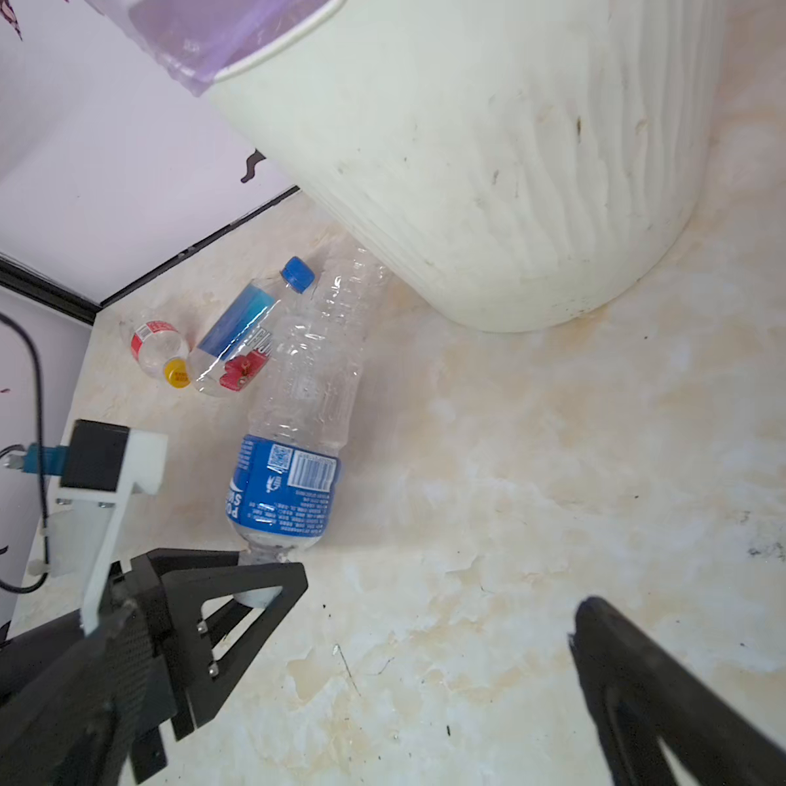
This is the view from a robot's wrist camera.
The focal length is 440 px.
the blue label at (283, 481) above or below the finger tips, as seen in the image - Above.
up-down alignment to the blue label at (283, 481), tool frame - 71 millimetres down.
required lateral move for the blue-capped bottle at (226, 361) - Left.
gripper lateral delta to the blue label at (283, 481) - 46 millimetres to the left.
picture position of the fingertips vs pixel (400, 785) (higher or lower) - Higher.
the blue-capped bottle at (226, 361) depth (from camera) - 461 millimetres.
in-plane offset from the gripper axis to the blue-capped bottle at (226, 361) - 144 millimetres to the left, 104 millimetres down.
